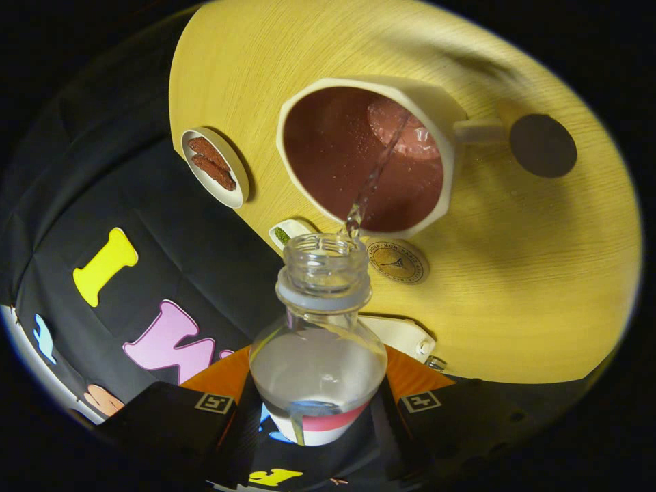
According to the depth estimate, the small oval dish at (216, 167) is 363 mm from the camera.
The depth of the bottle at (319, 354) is 83 mm.
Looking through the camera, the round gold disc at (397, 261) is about 278 mm away.
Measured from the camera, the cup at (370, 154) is 141 mm away.
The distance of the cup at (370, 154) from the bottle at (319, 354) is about 141 mm.
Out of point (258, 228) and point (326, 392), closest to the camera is point (326, 392).
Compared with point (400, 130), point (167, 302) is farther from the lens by 373 mm.
